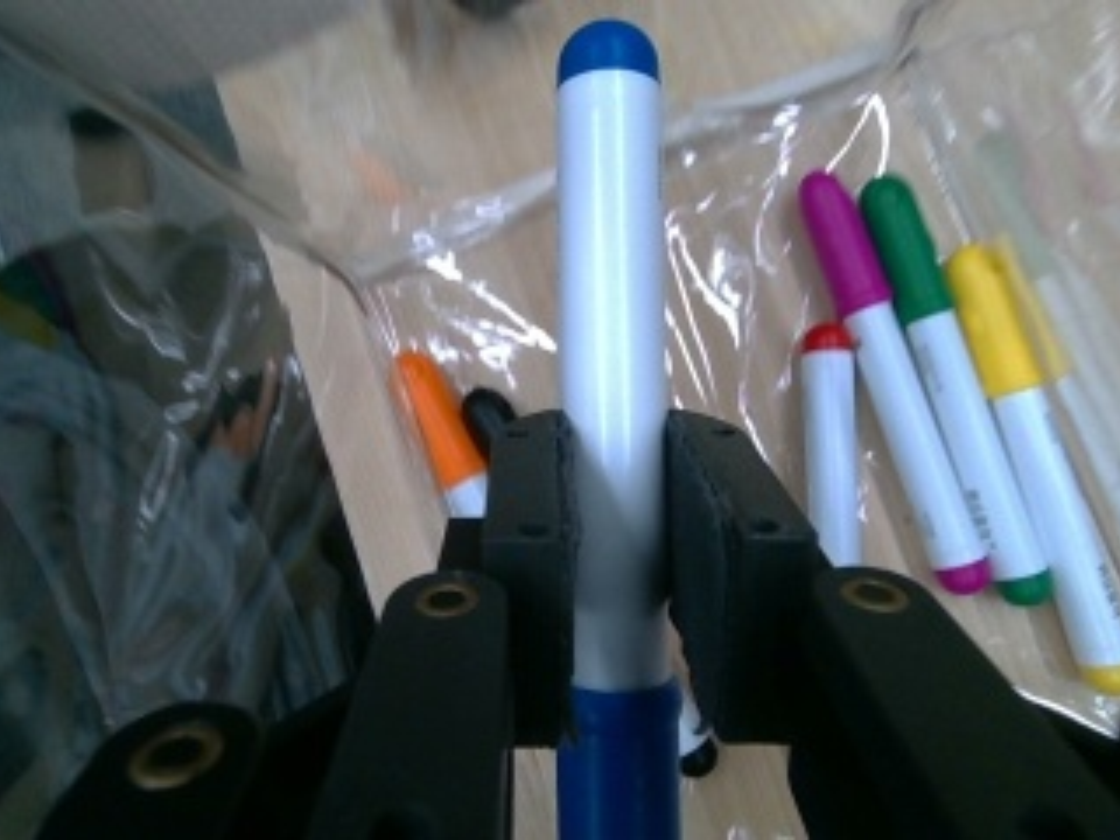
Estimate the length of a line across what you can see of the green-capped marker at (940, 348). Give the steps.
Actual size ~ 13.2 cm
Endpoints: (878, 181), (1035, 604)
Size in pixels = sqrt((1035 - 878)**2 + (604 - 181)**2) = 451 px
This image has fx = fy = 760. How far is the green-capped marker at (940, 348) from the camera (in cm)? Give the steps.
Distance from the camera = focal length * actual size / size in pixels = 760 * 13.2 / 451 = 22.2 cm
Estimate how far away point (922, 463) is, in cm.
22.2
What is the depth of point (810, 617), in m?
0.07
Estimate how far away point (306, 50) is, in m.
0.27
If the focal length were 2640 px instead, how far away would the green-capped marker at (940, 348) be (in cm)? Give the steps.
Distance from the camera = focal length * actual size / size in pixels = 2640 * 13.2 / 451 = 77.3 cm
